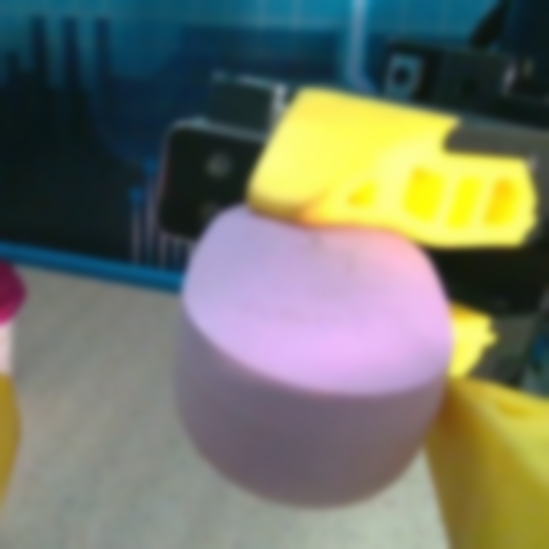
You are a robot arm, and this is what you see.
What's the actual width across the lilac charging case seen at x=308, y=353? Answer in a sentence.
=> The real-world width of the lilac charging case seen at x=308, y=353 is close to 3.7 cm.
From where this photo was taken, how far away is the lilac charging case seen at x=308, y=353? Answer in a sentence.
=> The camera sees the lilac charging case seen at x=308, y=353 at a depth of 7.7 cm.
